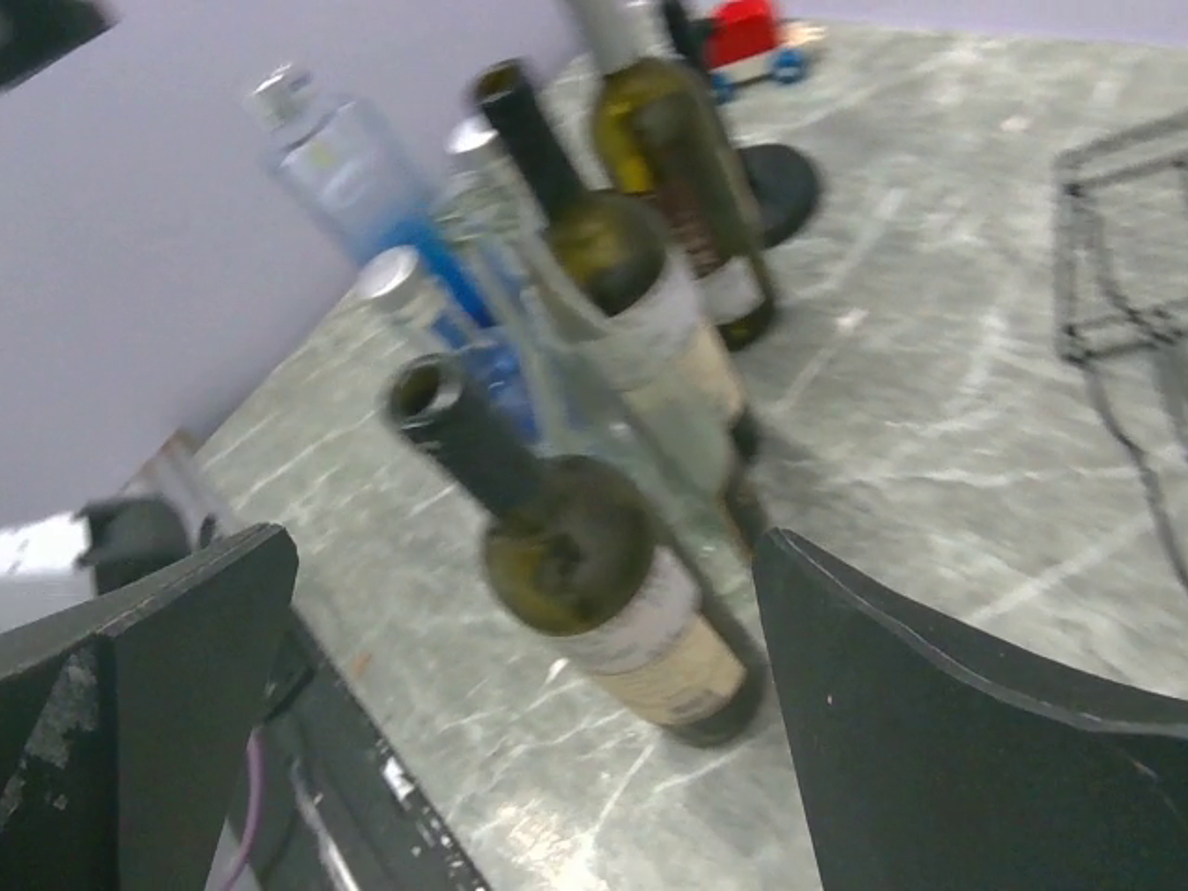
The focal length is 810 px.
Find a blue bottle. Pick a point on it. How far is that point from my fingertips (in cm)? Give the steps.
Where the fingertips would meet: pixel (518, 543), depth ≈ 14.9 cm
Blue bottle: pixel (340, 162), depth ≈ 43.7 cm
Ahead = object depth − fingertip depth = 43.7 − 14.9 = 28.8 cm
Right of the fingertips ≈ -10.8 cm
Down from the fingertips ≈ -17.1 cm
Total distance = √(ahead² + right² + down²) = √(28.8² + (-10.8)² + (-17.1)²) = 35.2 cm
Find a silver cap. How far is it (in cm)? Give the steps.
Location: (281, 97)
Edges: (259, 118), (305, 72)
Span in the image = √((305 − 259)² + (118 − 72)²) = 65 px
Actual span ≈ 3.4 cm
Depth = focal length × actual span / span in the image = 810 × 3.4 / 65 = 42.4 cm
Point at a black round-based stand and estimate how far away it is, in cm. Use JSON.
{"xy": [782, 175], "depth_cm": 63.0}
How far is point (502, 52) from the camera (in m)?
0.90
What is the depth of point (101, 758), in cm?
8.9
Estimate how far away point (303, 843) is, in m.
0.52
